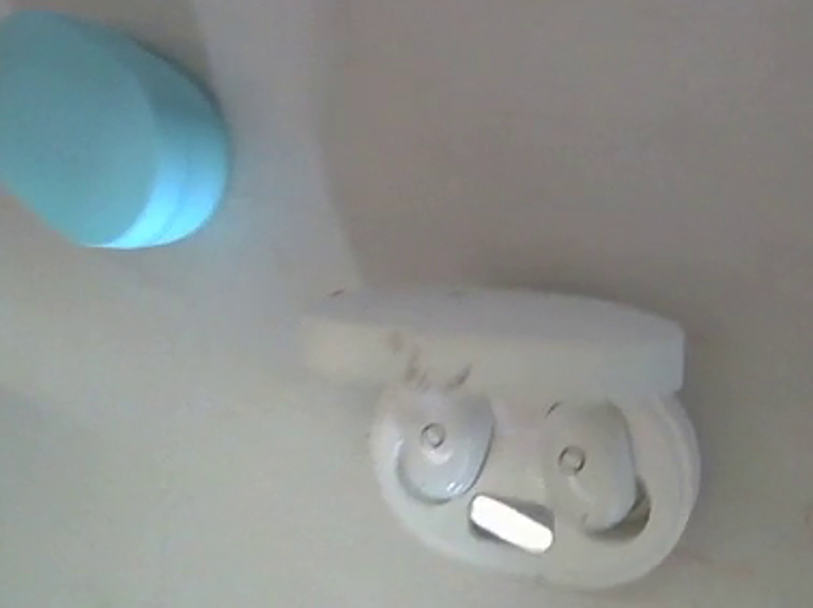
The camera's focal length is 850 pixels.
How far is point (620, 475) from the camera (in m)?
0.136
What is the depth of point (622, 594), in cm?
16.0
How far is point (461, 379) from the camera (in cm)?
10.8
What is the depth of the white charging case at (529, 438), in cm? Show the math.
Actual size: about 5.9 cm
Opposite edges: (371, 438), (695, 438)
Apparent size = 695 - 371 = 324 px
Distance from the camera = focal length * actual size / apparent size = 850 * 5.9 / 324 = 15.5 cm
